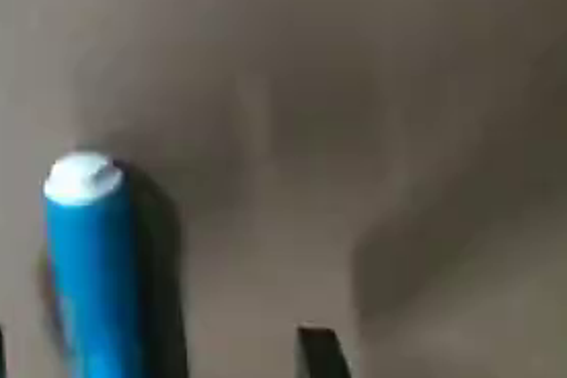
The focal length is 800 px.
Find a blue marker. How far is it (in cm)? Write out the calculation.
Position in the image: (87, 208)
Edges: (73, 363), (140, 357)
Size in the image = sqrt((140 - 73)**2 + (363 - 357)**2) = 67 px
Real size ~ 1.3 cm
Depth = focal length * real size / size in the image = 800 * 1.3 / 67 = 15.5 cm
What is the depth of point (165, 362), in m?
0.17
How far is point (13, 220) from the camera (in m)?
0.16
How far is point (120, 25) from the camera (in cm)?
15.1
